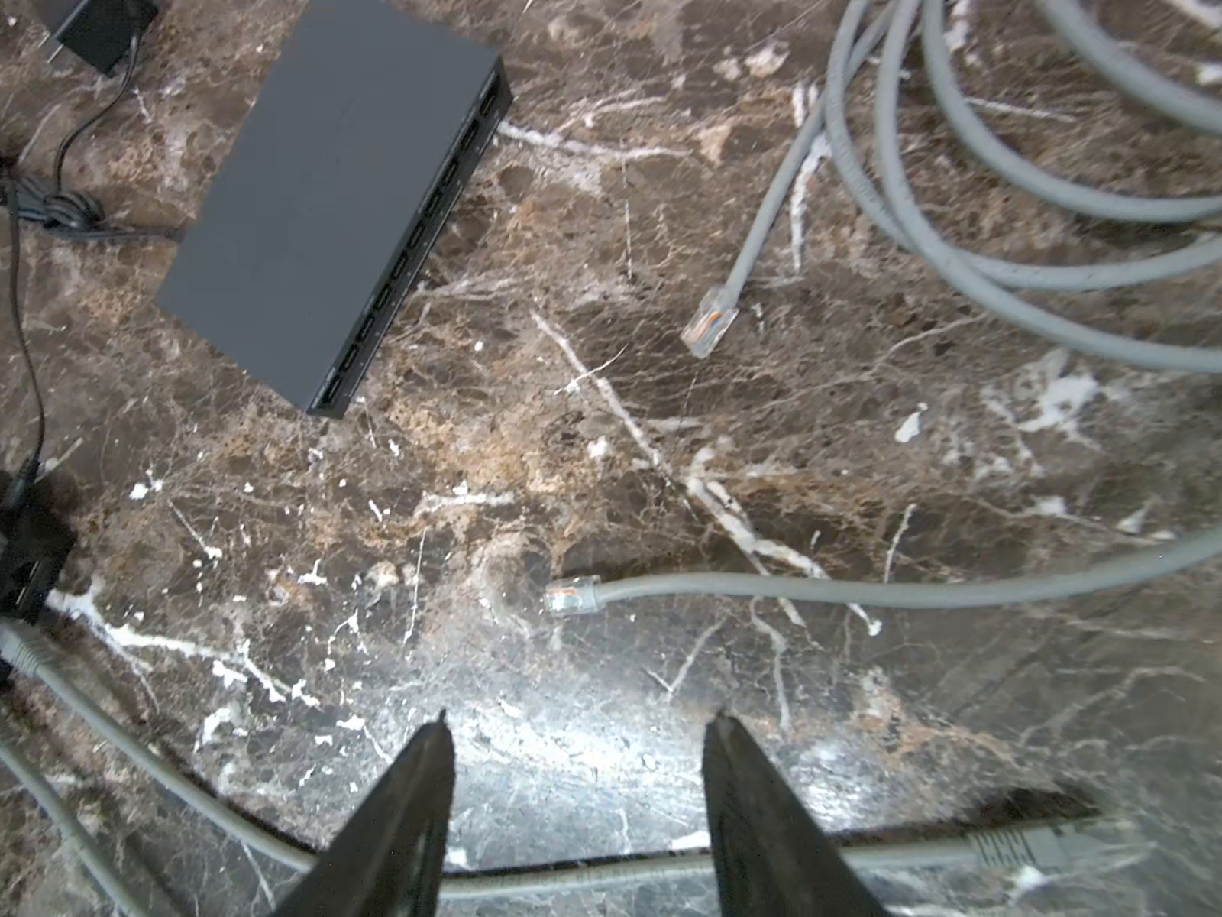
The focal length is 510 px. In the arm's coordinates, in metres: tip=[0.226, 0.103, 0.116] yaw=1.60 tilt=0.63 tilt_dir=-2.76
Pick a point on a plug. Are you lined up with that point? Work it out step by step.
Plug: at (99, 30)
Going straight down, the gripper lands at: (643, 629)
Error right in the image ≈ -0.284 m
Error up in the image ≈ 0.284 m
Image right, in the arm's axes = (cos(yaw), sin(yaw)) = (cos(1.60), sin(1.60)) = (-0.029, 1.000)
Image up, in the arm's axes = (-sin(yaw), cos(yaw)) = (-1.000, -0.029)
Move = error right · image right + error up · image up = -0.284 · (-0.029, 1.000) + 0.284 · (-1.000, -0.029) = (-0.276, -0.292) m
Goal = tip + move = (0.226, 0.103) + (-0.276, -0.292) = (-0.050, -0.189) m
Length of the move = √((-0.276)² + (-0.292)²) = 0.402 m
Lined up (within 0.02 m)? 0.402 ≥ 0.02, so no
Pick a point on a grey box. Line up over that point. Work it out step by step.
Grey box: at (384, 97)
Going straight down, the gripper lands at: (643, 629)
Error right in the image ≈ -0.101 m
Error up in the image ≈ 0.205 m
Image right, in the arm's axes = (cos(yaw), sin(yaw)) = (cos(1.60), sin(1.60)) = (-0.029, 1.000)
Image up, in the arm's axes = (-sin(yaw), cos(yaw)) = (-1.000, -0.029)
Move = error right · image right + error up · image up = -0.101 · (-0.029, 1.000) + 0.205 · (-1.000, -0.029) = (-0.202, -0.107) m
Goal = tip + move = (0.226, 0.103) + (-0.202, -0.107) = (0.024, -0.004) m
Length of the move = √((-0.202)² + (-0.107)²) = 0.229 m
Lined up before the move (within 0.02 m)? 0.229 ≥ 0.02, so no
